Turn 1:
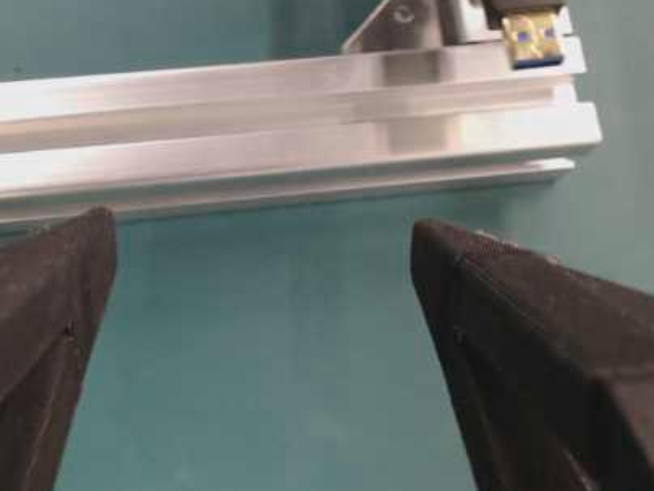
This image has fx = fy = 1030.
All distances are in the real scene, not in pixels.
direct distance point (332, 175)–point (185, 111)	0.040 m
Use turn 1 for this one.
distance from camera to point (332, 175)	0.259 m
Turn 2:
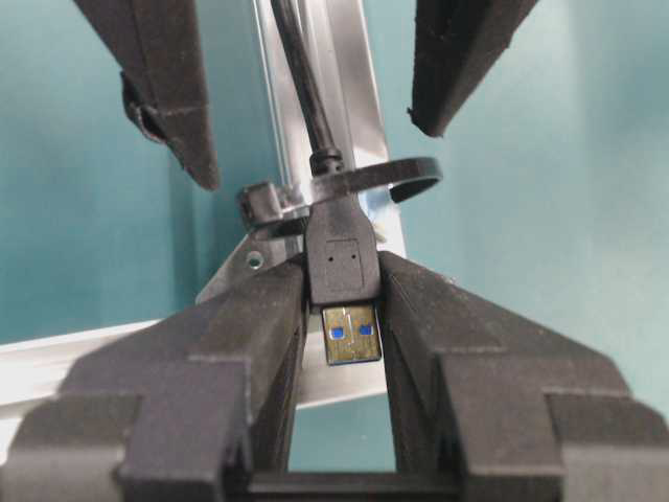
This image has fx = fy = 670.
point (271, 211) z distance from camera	0.113 m
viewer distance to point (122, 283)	0.202 m
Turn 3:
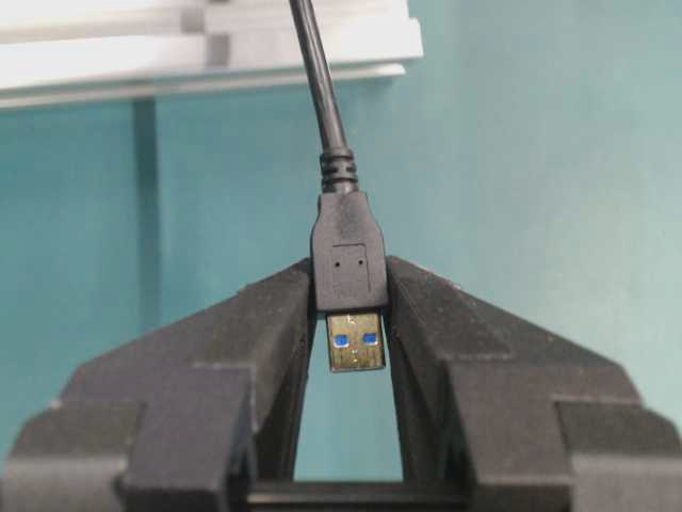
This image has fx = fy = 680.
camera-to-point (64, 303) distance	0.211 m
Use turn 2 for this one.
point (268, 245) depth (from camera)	0.184 m
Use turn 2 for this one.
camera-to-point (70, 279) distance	0.200 m
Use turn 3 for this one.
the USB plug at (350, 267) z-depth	0.129 m
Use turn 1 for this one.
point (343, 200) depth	0.277 m
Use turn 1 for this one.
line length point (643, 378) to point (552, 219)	0.192 m
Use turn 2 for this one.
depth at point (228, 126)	0.212 m
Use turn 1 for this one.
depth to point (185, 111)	0.250 m
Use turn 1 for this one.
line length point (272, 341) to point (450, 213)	0.060 m
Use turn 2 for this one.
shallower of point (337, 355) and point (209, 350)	Point (209, 350)
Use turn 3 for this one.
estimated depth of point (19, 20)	0.184 m
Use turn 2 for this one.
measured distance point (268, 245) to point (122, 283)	0.050 m
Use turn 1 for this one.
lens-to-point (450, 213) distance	0.282 m
